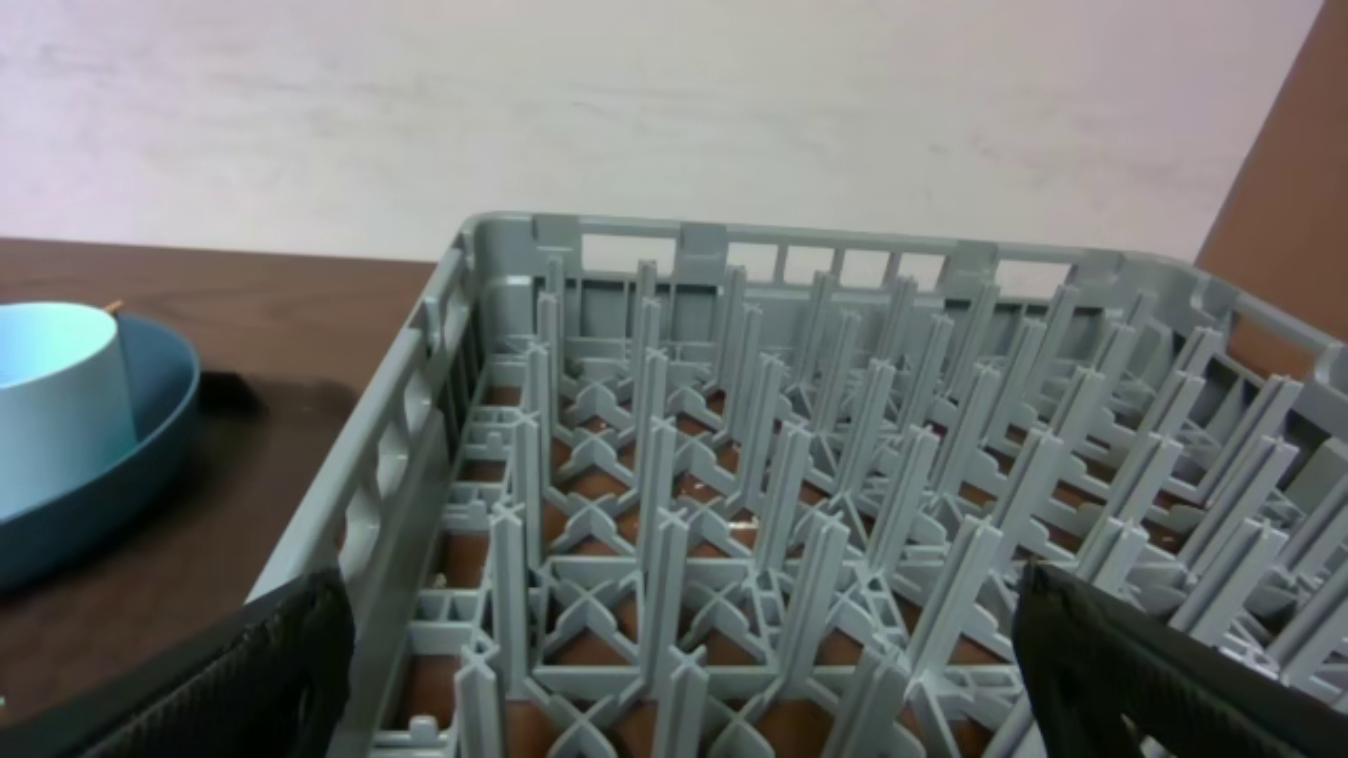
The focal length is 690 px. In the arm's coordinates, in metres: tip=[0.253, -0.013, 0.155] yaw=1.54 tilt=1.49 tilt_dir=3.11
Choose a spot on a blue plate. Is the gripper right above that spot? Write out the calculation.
Blue plate: at (49, 533)
Where the gripper would land: below the image
Offset right in the image ≈ -0.237 m
Offset up in the image ≈ 0.133 m
Image right, in the arm's axes = (cos(yaw), sin(yaw)) = (cos(1.54), sin(1.54)) = (0.031, 1.000)
Image up, in the arm's axes = (-sin(yaw), cos(yaw)) = (-1.000, 0.031)
Move = offset right * image right + offset up * image up = -0.237 * (0.031, 1.000) + 0.133 * (-1.000, 0.031) = (-0.140, -0.233) m
Target = tip + move = (0.253, -0.013) + (-0.140, -0.233) = (0.113, -0.246) m
Distance to move = sqrt((-0.140)^2 + (-0.233)^2) = 0.272 m
Lined up (within 0.02 m)? 0.272 >= 0.02, so no
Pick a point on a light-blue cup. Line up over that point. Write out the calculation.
Light-blue cup: at (68, 424)
Where the gripper would land: below the image
Offset right in the image ≈ -0.238 m
Offset up in the image ≈ 0.160 m
Image right, in the arm's axes = (cos(yaw), sin(yaw)) = (cos(1.54), sin(1.54)) = (0.031, 1.000)
Image up, in the arm's axes = (-sin(yaw), cos(yaw)) = (-1.000, 0.031)
Move = offset right * image right + offset up * image up = -0.238 * (0.031, 1.000) + 0.160 * (-1.000, 0.031) = (-0.167, -0.233) m
Target = tip + move = (0.253, -0.013) + (-0.167, -0.233) = (0.086, -0.246) m
Distance to move = sqrt((-0.167)^2 + (-0.233)^2) = 0.287 m
Lined up to begin with (within 0.02 m)? 0.287 >= 0.02, so no
